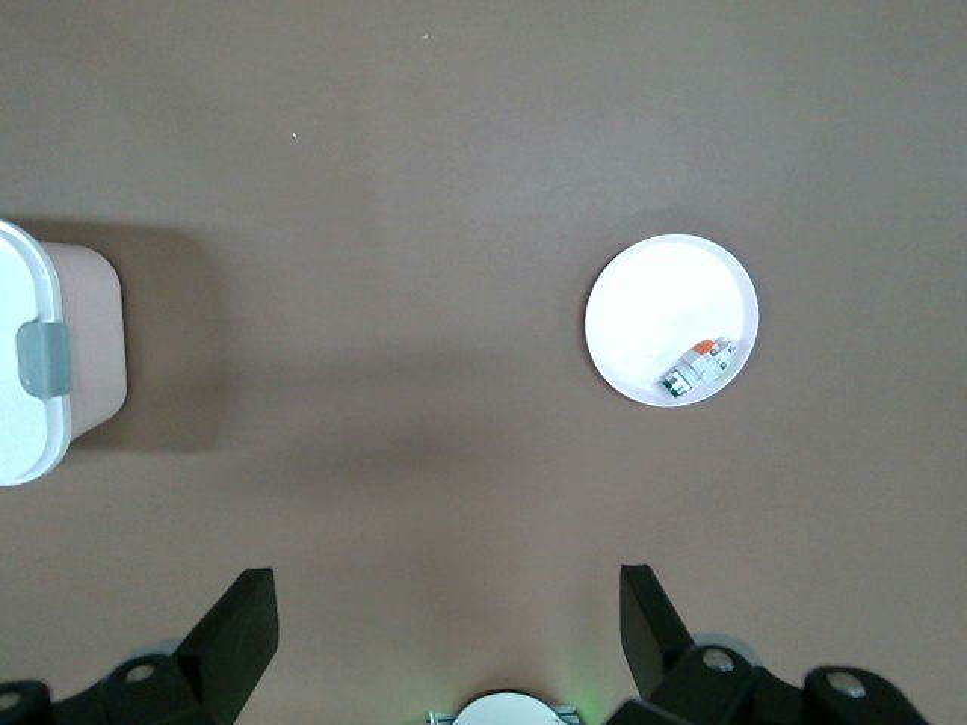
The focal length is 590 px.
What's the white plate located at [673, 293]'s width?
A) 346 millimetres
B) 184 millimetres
B
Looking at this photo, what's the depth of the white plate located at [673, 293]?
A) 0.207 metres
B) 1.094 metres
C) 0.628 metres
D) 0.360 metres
C
